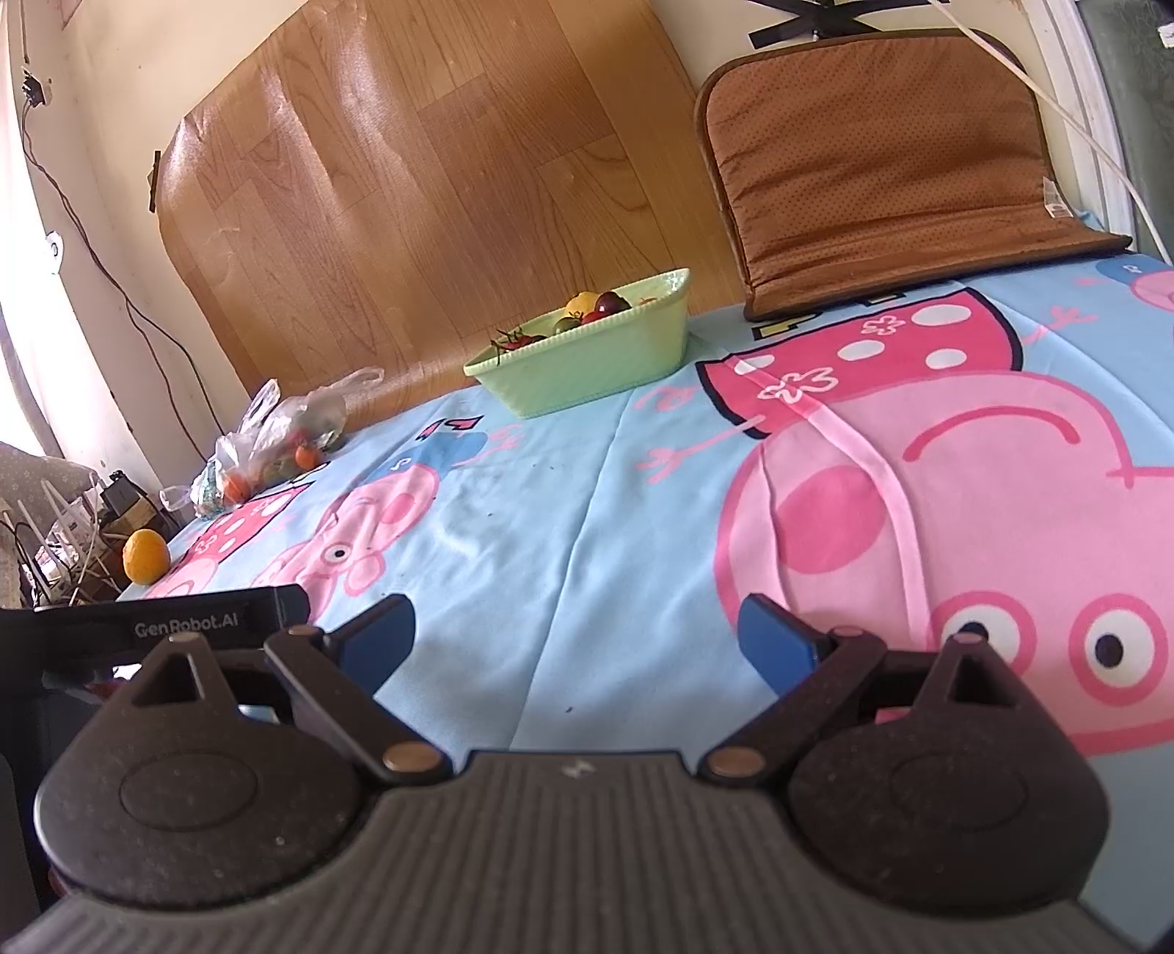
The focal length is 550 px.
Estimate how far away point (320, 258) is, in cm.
61.0
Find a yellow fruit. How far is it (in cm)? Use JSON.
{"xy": [144, 555], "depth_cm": 47.4}
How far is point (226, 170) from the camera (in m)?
0.553
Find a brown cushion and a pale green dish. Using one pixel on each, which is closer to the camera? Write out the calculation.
Brown cushion: pixel (874, 164), depth ~ 39.9 cm
Pale green dish: pixel (637, 346), depth ~ 35.0 cm
Compare the depths: 35.0 < 39.9
Closer: pale green dish
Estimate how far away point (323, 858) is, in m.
0.037
